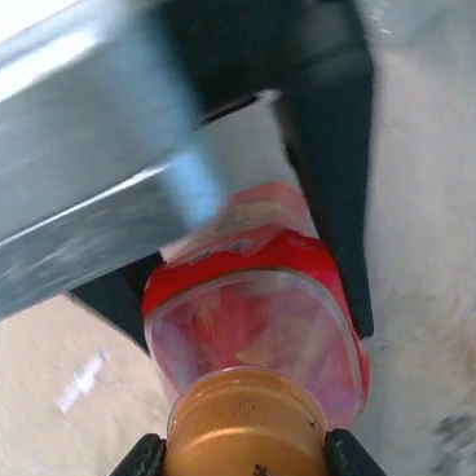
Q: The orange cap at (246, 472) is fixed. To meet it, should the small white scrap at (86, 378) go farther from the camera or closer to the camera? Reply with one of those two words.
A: Closer.
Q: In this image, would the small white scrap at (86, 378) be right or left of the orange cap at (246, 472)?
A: Left.
